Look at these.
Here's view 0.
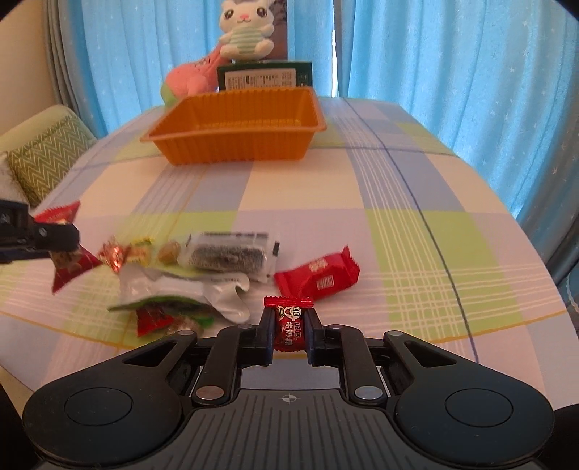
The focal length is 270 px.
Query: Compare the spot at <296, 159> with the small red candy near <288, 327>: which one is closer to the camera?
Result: small red candy near <288, 327>
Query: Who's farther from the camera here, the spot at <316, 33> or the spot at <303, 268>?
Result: spot at <316, 33>
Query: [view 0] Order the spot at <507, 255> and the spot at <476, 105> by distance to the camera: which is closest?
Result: spot at <507, 255>
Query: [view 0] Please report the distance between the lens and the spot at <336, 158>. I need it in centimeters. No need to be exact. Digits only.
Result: 40
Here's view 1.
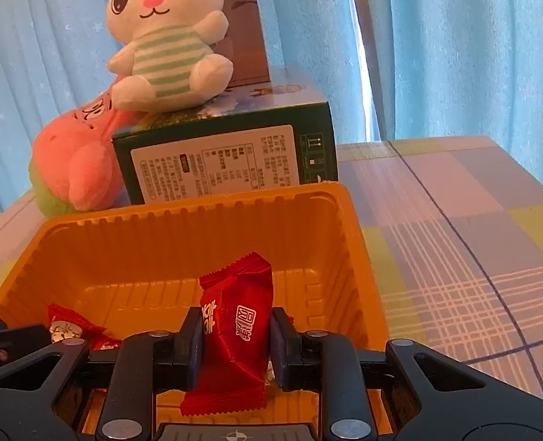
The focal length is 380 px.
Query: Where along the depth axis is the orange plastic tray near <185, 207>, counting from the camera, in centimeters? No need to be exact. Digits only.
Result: 30
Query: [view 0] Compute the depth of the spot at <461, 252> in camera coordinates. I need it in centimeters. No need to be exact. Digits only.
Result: 25
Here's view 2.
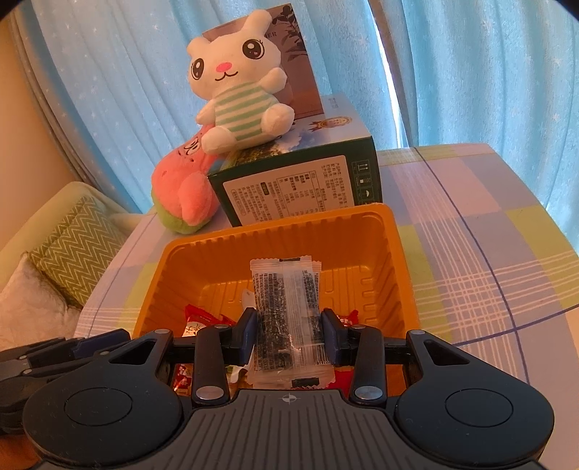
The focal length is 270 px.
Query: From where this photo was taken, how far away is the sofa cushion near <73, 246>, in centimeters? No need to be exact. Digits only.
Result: 83
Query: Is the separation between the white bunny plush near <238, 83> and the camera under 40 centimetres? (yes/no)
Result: yes
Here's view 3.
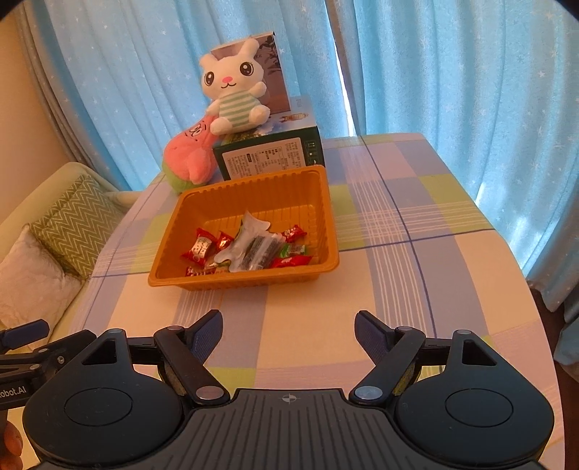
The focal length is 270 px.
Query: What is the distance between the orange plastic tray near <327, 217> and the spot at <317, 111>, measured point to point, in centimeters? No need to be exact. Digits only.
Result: 44
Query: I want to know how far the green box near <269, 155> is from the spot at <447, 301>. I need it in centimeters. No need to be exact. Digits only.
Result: 39
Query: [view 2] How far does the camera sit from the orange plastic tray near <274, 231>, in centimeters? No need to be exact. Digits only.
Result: 28
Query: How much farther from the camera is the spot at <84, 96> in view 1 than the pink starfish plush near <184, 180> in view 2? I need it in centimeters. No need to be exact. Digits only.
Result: 33
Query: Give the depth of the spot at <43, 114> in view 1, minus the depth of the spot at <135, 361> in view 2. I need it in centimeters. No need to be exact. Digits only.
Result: 76
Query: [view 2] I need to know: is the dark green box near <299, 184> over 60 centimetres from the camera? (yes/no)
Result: no
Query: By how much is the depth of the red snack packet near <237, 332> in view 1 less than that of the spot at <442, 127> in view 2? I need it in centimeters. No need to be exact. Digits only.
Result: 38
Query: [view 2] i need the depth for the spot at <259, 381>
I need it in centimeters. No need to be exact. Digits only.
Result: 12
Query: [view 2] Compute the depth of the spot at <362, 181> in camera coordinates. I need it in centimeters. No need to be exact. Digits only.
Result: 30
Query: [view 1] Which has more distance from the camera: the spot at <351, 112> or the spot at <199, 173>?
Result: spot at <351, 112>
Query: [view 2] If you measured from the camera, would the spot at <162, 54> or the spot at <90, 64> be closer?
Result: spot at <162, 54>
